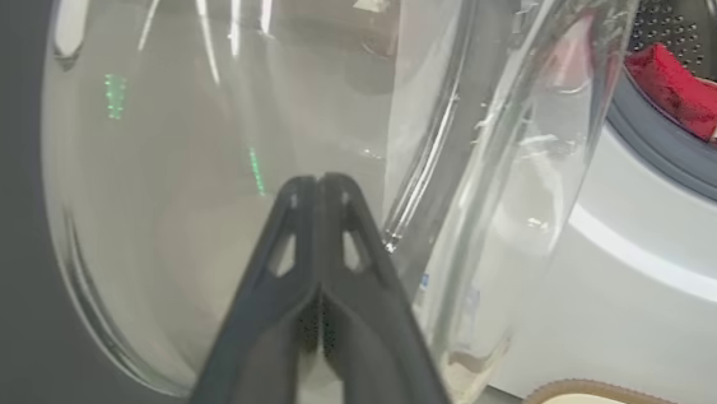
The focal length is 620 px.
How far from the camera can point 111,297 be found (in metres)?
0.15

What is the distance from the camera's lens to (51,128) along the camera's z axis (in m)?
0.13

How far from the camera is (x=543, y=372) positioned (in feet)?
2.16

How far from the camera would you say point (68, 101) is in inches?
5.04

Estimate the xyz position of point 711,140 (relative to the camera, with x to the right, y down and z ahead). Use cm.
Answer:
(30.0, -5.2, 53.8)

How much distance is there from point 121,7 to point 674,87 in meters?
0.53

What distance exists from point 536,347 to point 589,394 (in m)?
0.09

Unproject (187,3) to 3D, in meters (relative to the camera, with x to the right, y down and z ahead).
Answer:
(-0.039, -0.045, 0.137)

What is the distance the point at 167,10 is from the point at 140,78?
0.02m

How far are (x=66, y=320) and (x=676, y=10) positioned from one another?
0.83 meters

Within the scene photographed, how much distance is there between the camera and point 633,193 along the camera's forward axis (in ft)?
1.75

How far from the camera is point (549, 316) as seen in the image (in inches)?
24.28

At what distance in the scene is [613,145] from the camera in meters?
0.52

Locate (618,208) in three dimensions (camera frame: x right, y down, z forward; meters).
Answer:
(0.223, 0.005, 0.546)

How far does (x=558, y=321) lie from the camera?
24.24 inches

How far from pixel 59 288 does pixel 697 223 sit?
1.696ft

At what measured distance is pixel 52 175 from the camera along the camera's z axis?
13.1 centimetres
